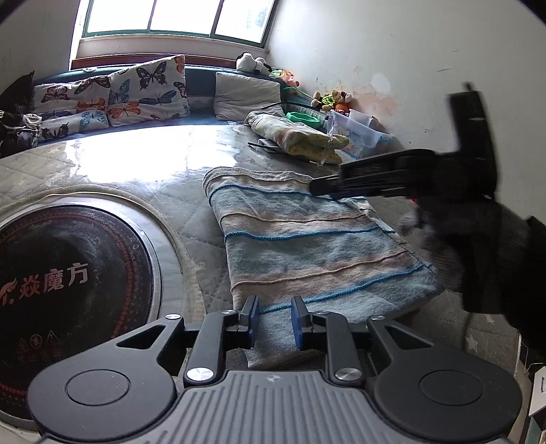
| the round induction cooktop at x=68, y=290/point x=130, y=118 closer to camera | round induction cooktop at x=68, y=290 |
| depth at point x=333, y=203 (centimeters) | 28.8 |
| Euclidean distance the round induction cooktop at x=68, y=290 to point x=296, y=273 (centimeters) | 19.2 |
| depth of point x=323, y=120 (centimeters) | 184.1 |
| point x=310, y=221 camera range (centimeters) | 25.3 |
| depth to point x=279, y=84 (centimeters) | 196.3 |
